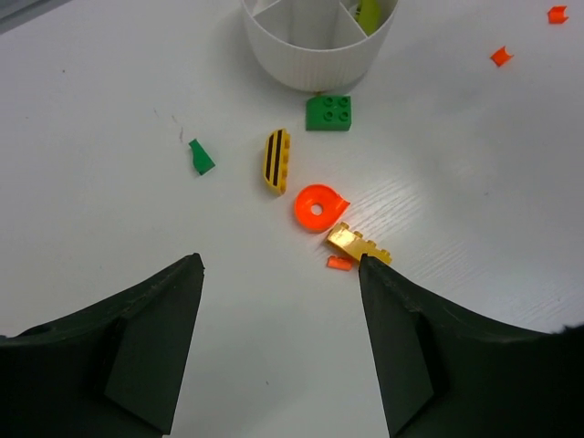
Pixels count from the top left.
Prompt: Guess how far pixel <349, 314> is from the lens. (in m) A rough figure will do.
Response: 0.36 metres or so.

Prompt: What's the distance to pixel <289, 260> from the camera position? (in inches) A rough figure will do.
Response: 15 inches, roughly.

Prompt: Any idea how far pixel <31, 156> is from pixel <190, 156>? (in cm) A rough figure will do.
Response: Around 17 centimetres, point to point.

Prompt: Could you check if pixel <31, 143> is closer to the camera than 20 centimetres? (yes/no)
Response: No

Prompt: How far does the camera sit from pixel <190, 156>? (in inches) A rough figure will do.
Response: It's roughly 15 inches from the lens.

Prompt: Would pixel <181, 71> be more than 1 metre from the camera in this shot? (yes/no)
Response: No

